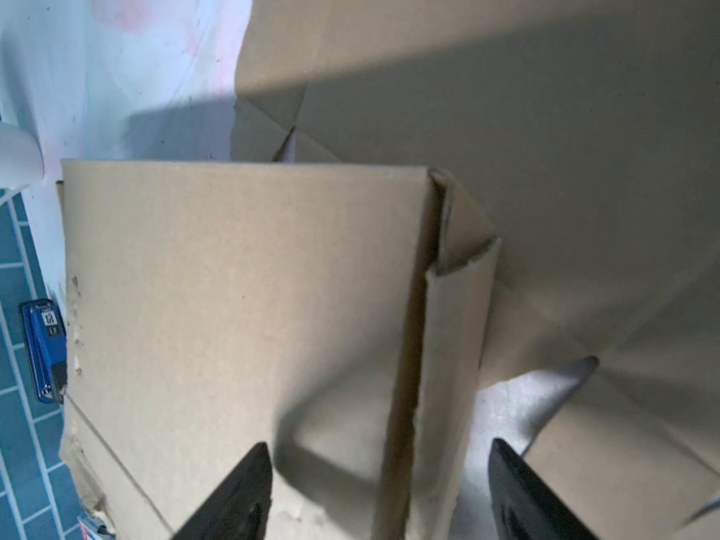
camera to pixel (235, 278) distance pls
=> 4.2 in
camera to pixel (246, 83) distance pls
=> 6.9 in
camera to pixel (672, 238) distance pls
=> 3.3 in
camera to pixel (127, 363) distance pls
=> 6.6 in
